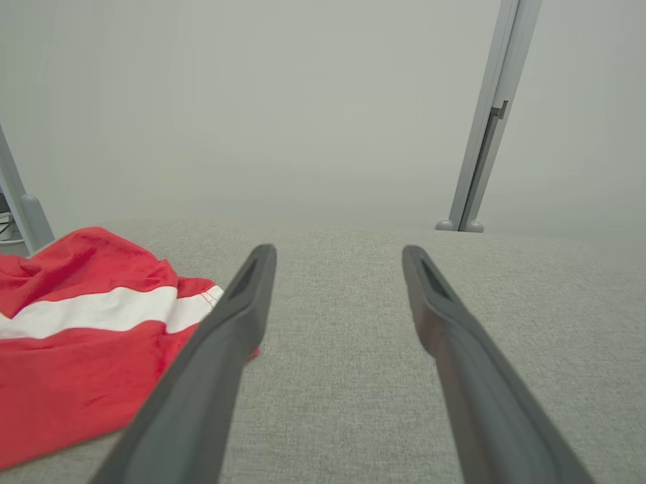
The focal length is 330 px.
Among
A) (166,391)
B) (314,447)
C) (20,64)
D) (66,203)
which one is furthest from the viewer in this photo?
(66,203)

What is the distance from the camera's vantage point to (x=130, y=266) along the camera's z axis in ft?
0.971

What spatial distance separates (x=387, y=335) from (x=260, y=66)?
54.7 centimetres

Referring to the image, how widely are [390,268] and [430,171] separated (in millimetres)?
402

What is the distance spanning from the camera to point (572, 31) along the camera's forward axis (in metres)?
0.510

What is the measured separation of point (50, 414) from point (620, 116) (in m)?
0.901

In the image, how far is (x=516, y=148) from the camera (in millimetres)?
628

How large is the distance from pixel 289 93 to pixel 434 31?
28.0cm

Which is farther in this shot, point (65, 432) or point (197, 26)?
point (197, 26)

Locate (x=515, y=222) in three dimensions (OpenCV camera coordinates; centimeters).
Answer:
(44.4, -4.4, 71.6)

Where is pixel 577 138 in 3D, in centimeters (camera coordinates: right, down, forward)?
(51.1, -20.8, 60.3)

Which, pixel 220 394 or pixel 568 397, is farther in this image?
pixel 568 397

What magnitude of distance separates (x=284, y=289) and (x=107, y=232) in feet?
0.543

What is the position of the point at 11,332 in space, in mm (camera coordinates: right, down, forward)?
(-220, 64, 240)

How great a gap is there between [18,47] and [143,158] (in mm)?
291

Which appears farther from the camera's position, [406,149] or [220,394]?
[406,149]

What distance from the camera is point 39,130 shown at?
704 millimetres

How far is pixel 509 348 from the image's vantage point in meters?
0.249

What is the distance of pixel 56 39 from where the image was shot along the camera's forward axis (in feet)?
1.983

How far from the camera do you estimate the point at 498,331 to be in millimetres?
265

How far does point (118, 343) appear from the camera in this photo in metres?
0.228

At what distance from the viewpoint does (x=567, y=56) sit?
53.2cm

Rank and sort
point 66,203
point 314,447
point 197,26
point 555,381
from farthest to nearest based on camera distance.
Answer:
point 66,203, point 197,26, point 555,381, point 314,447
